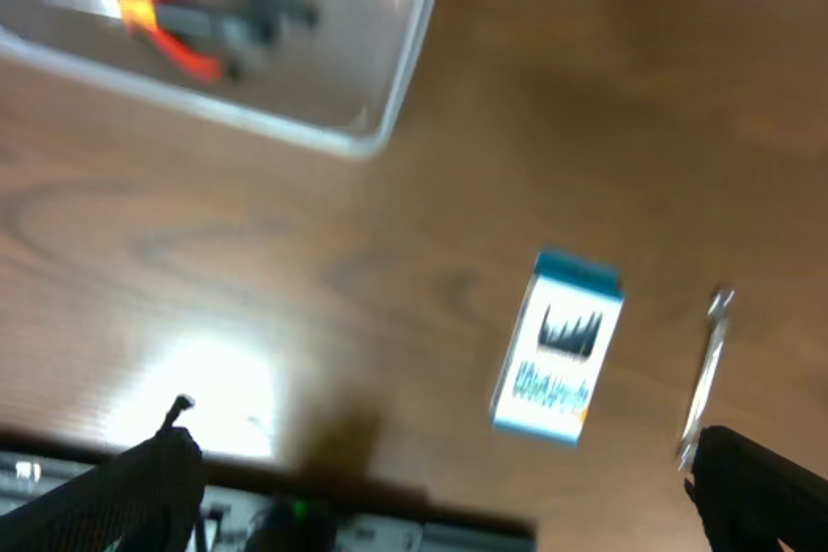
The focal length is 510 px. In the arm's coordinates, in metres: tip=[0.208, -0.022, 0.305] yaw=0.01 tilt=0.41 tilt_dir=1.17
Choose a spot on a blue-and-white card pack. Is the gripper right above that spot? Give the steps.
Blue-and-white card pack: pixel (571, 306)
Spot straight below the gripper: (376, 302)
Error right in the image ≈ 0.155 m
Error up in the image ≈ -0.003 m
Image right, in the arm's axes = (cos(yaw), sin(yaw)) = (cos(0.01), sin(0.01)) = (1.000, 0.010)
Image up, in the arm's axes = (-sin(yaw), cos(yaw)) = (-0.010, 1.000)
Move = error right × image right + error up × image up = 0.155 × (1.000, 0.010) + (-0.003) × (-0.010, 1.000) = (0.155, -0.001) m
Goal = tip + move = (0.208, -0.022) + (0.155, -0.001) = (0.363, -0.023) m
Length of the move = √(0.155² + (-0.001)²) = 0.155 m
Lined up (within 0.02 m)? 0.155 ≥ 0.02, so no
